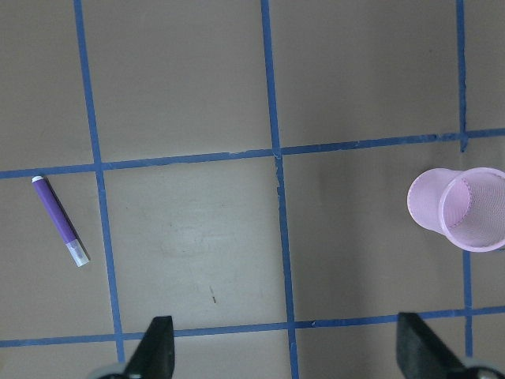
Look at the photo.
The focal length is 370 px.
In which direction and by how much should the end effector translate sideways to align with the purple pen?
Left: 279 millimeters
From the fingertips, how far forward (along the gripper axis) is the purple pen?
334 millimeters
